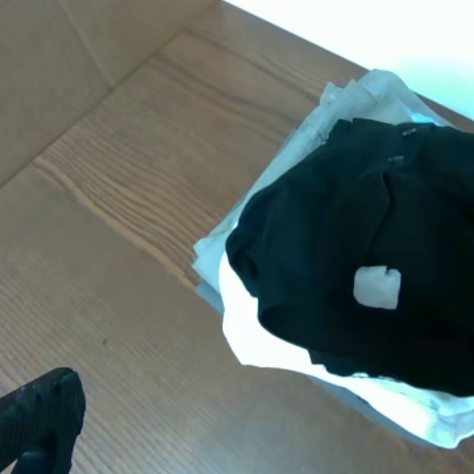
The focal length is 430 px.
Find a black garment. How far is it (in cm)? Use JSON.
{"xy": [395, 199], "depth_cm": 28.6}
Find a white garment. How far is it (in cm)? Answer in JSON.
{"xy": [443, 416], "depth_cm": 30.2}
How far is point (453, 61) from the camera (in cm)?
46.4
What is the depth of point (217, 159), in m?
0.501
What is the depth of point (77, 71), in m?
0.495
